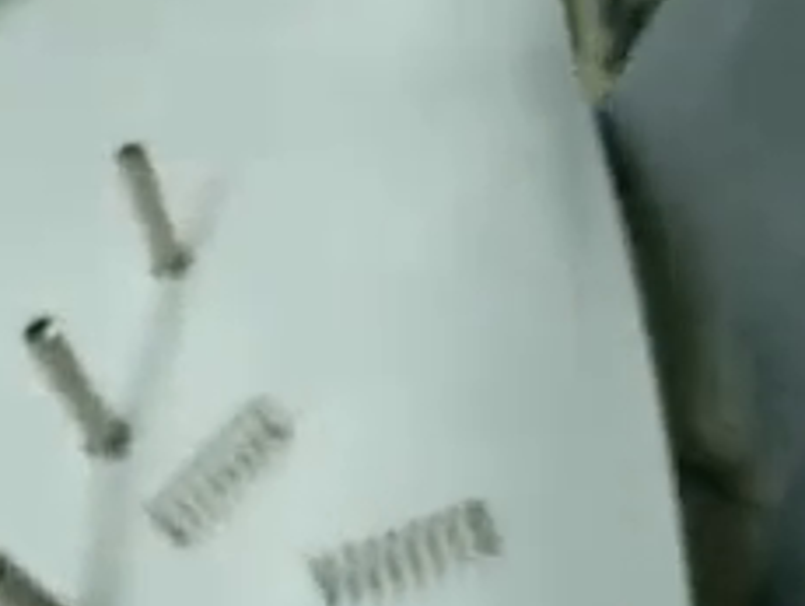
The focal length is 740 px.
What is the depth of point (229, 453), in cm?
23.4
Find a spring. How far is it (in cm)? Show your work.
Pixel: (404, 558)
Opposite edges: (320, 588), (494, 525)
Size in the image = √((494 − 320)² + (588 − 525)²) = 185 px
True size ≈ 5.4 cm
Distance = focal length × true size ÷ size in the image = 740 × 5.4 ÷ 185 = 21.6 cm
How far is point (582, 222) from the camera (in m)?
0.293
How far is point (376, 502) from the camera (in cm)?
21.8
